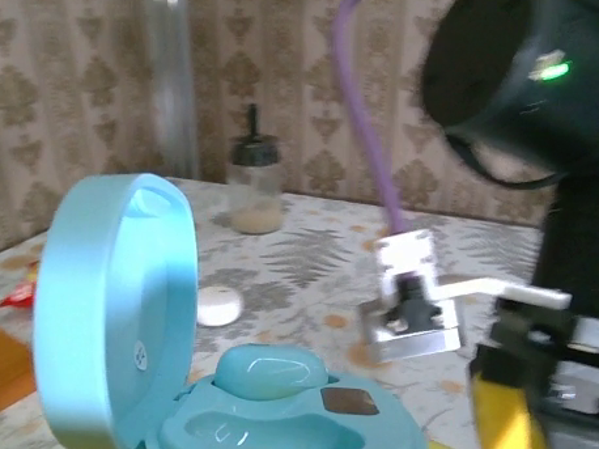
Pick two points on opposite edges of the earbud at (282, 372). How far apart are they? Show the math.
Real size ≈ 2.0 cm
Edges: (216, 372), (327, 372)
Apparent size = 327 − 216 = 111 px
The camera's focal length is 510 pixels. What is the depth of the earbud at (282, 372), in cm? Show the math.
Depth = focal length × real size ÷ apparent size = 510 × 2.0 ÷ 111 = 9.2 cm
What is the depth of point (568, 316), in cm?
17.6
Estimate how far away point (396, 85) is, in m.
0.69
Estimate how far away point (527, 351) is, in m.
0.20
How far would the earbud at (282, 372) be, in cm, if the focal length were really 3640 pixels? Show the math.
Depth = focal length × real size ÷ apparent size = 3640 × 2.0 ÷ 111 = 65.6 cm
